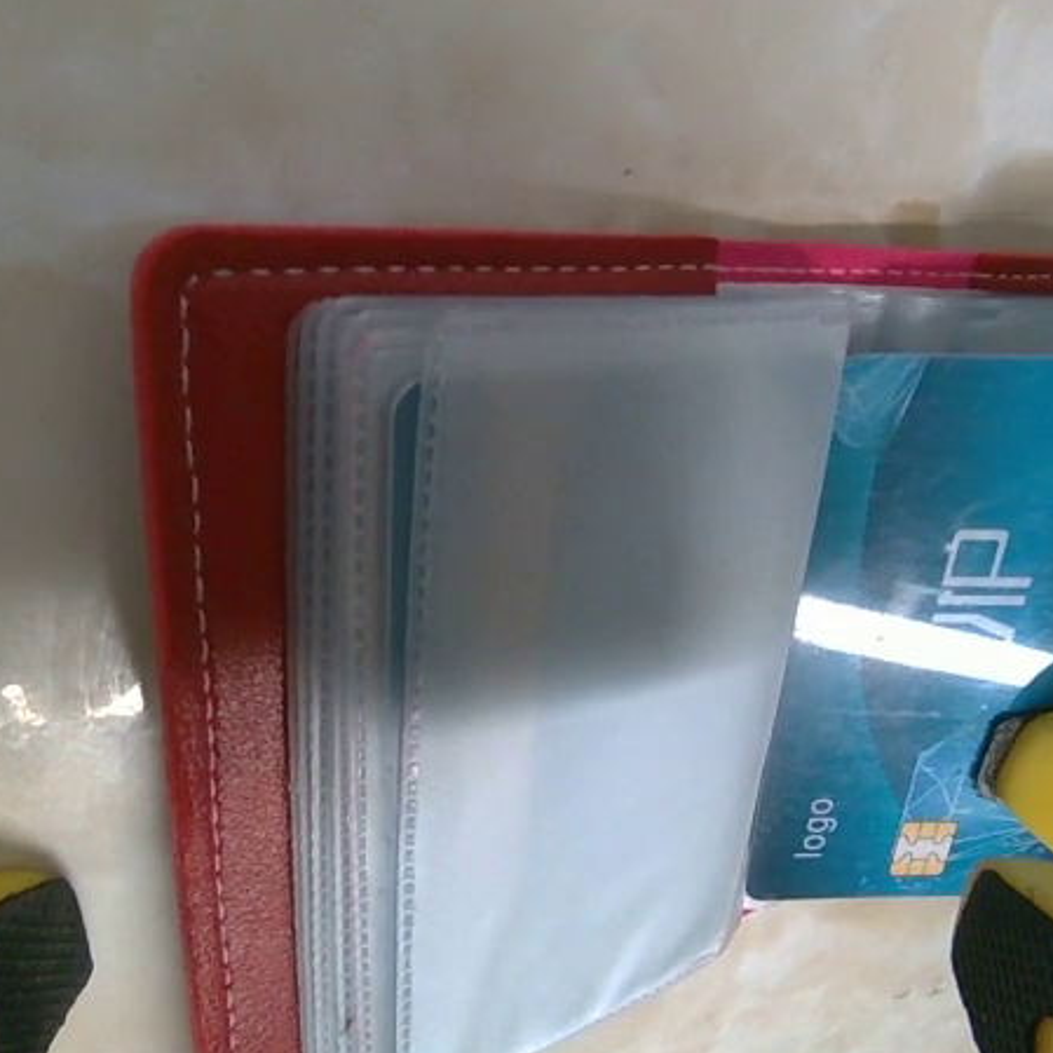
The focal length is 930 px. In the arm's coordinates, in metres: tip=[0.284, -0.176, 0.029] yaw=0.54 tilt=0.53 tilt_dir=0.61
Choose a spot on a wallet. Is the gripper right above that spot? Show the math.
Wallet: at (486, 484)
Where the gripper would land: (470, 858)
Offset right in the picture ≈ 0.002 m
Offset up in the picture ≈ 0.042 m
Picture right, in the arm's axes = (cos(yaw), sin(yaw)) = (cos(0.54), sin(0.54)) = (0.858, 0.514)
Picture up, in the arm's axes = (-sin(yaw), cos(yaw)) = (-0.514, 0.858)
Move = offset right × picture right + offset up × picture up = 0.002 × (0.858, 0.514) + 0.042 × (-0.514, 0.858) = (-0.020, 0.037) m
Goal = tip + move = (0.284, -0.176) + (-0.020, 0.037) = (0.264, -0.139) m
Distance to move = √((-0.020)² + 0.037²) = 0.042 m
Lined up (within 0.02 m)? 0.042 ≥ 0.02, so no
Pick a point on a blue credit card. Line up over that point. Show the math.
Blue credit card: at (1033, 517)
Where the gripper would land: (470, 858)
Offset right in the picture ≈ 0.072 m
Offset up in the picture ≈ 0.029 m
Picture right, in the arm's axes = (cos(yaw), sin(yaw)) = (cos(0.54), sin(0.54)) = (0.858, 0.514)
Picture up, in the arm's axes = (-sin(yaw), cos(yaw)) = (-0.514, 0.858)
Move = offset right × picture right + offset up × picture up = 0.072 × (0.858, 0.514) + 0.029 × (-0.514, 0.858) = (0.047, 0.062) m
Goal = tip + move = (0.284, -0.176) + (0.047, 0.062) = (0.331, -0.114) m
Distance to move = √(0.047² + 0.062²) = 0.078 m
Already lined up (within 0.02 m)? 0.078 ≥ 0.02, so no
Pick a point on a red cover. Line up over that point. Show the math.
Red cover: at (219, 294)
Where the gripper would land: (470, 858)
Offset right in the picture ≈ -0.018 m
Offset up in the picture ≈ 0.058 m
Picture right, in the arm's axes = (cos(yaw), sin(yaw)) = (cos(0.54), sin(0.54)) = (0.858, 0.514)
Picture up, in the arm's axes = (-sin(yaw), cos(yaw)) = (-0.514, 0.858)
Move = offset right × picture right + offset up × picture up = -0.018 × (0.858, 0.514) + 0.058 × (-0.514, 0.858) = (-0.045, 0.041) m
Goal = tip + move = (0.284, -0.176) + (-0.045, 0.041) = (0.239, -0.135) m
Distance to move = √((-0.045)² + 0.041²) = 0.061 m
Already lined up (within 0.02 m)? 0.061 ≥ 0.02, so no
